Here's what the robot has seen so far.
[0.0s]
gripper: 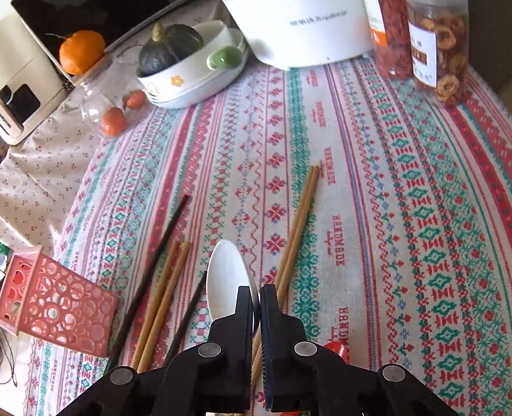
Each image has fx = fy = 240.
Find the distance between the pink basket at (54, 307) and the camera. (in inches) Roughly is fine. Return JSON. {"result_in": 7}
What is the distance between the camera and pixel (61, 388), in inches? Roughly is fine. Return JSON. {"result_in": 8}
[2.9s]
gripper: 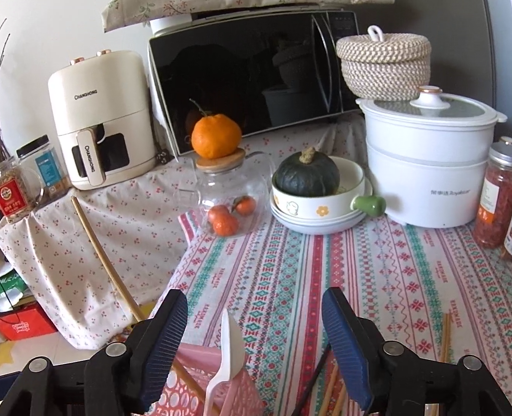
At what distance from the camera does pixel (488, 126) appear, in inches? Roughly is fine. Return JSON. {"result_in": 11}
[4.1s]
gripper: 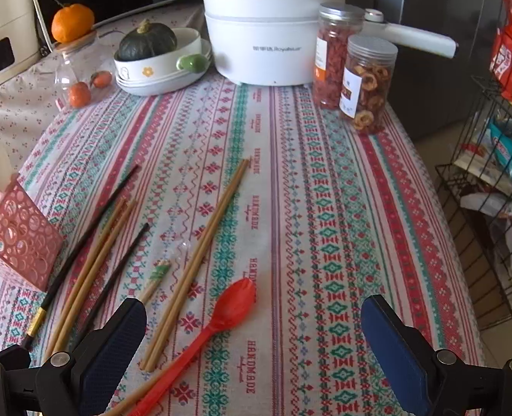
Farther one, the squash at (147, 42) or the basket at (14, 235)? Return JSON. {"result": "squash"}
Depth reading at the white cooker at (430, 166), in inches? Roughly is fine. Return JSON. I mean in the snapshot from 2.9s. {"result_in": 13}
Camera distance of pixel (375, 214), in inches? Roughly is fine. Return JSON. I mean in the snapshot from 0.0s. {"result_in": 8}
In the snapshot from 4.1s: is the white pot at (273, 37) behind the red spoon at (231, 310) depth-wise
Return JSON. {"result": true}
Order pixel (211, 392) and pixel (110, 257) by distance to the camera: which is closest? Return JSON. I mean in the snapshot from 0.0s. {"result": "pixel (211, 392)"}
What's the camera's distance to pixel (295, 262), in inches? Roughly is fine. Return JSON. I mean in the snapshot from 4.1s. {"result_in": 9}
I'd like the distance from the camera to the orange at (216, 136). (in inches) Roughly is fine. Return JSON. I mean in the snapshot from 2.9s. {"result_in": 17}
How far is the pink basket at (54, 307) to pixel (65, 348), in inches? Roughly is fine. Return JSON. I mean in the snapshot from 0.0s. {"result_in": 4}
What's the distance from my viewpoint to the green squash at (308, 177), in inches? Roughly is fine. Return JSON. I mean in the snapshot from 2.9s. {"result_in": 16}
